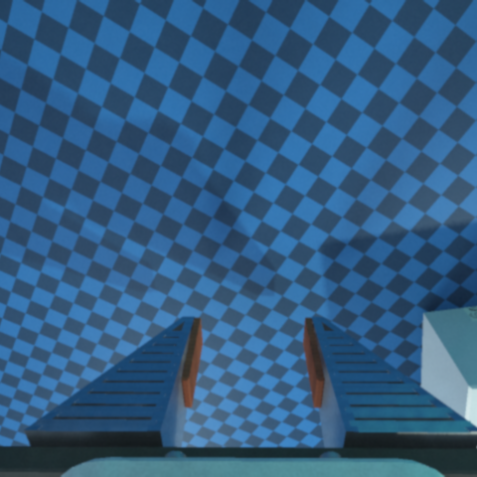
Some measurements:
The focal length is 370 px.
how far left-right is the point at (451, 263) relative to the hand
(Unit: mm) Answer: Right: 75 millimetres.
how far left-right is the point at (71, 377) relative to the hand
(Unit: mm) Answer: Left: 85 millimetres.
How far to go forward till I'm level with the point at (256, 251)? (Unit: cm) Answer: Roughly 1.5 centimetres.
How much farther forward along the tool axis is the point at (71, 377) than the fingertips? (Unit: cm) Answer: Roughly 1.7 centimetres.
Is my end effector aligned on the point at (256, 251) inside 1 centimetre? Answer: No.
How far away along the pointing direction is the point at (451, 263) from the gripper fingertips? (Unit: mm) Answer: Roughly 13 millimetres.
